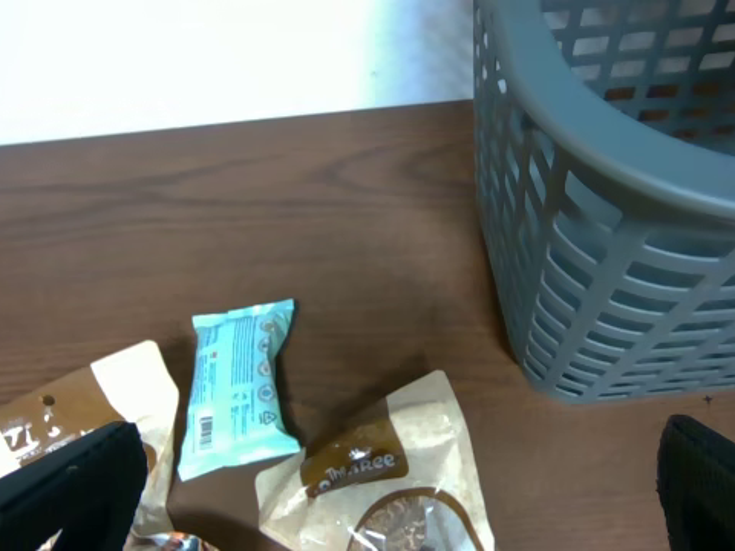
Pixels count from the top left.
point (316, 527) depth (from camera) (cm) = 29.5
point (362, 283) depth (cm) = 44.4
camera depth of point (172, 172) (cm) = 54.7
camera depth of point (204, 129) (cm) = 58.3
